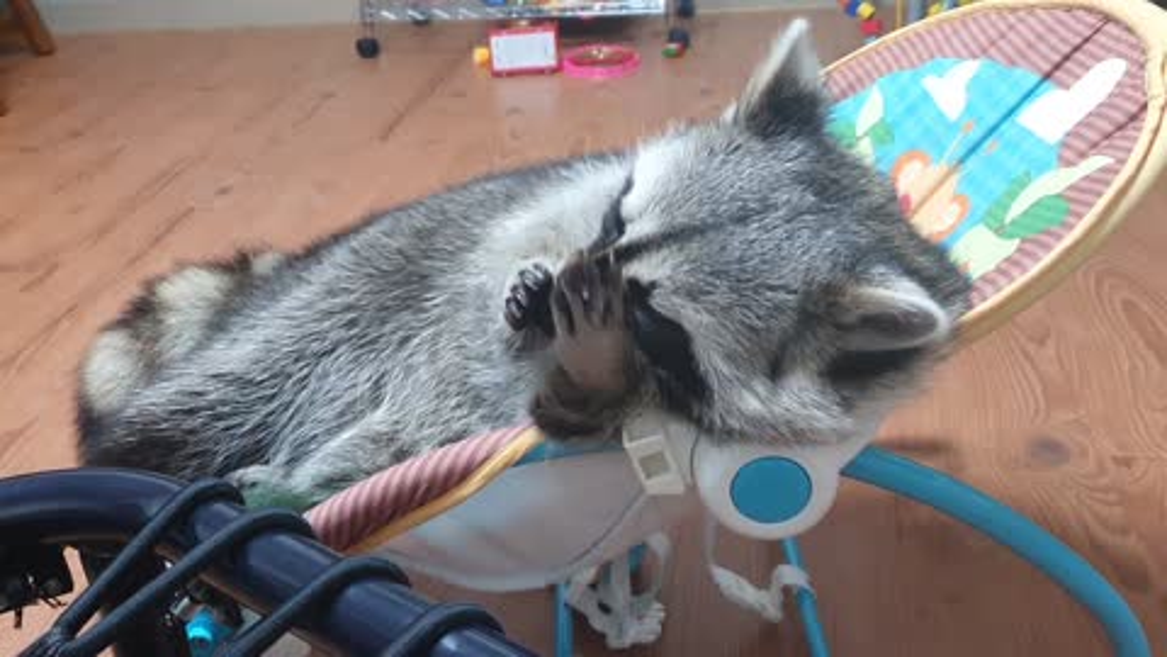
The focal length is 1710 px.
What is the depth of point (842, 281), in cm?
88.2
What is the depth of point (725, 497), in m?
0.855
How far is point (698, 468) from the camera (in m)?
0.862
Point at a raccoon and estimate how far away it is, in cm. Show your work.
Location: (545, 307)
Edge pixels: (79, 402), (925, 242)
Apparent size = sqrt((925 - 79)**2 + (402 - 242)**2) = 861 px
True size ~ 48.3 cm
Depth = focal length * true size / apparent size = 1710 * 48.3 / 861 = 95.9 cm
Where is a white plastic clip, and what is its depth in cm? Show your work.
Location: (652, 456)
Edge pixels: (635, 419), (672, 492)
Apparent size = sqrt((672 - 635)**2 + (492 - 419)**2) = 82 px
True size ~ 4.1 cm
Depth = focal length * true size / apparent size = 1710 * 4.1 / 82 = 85.5 cm
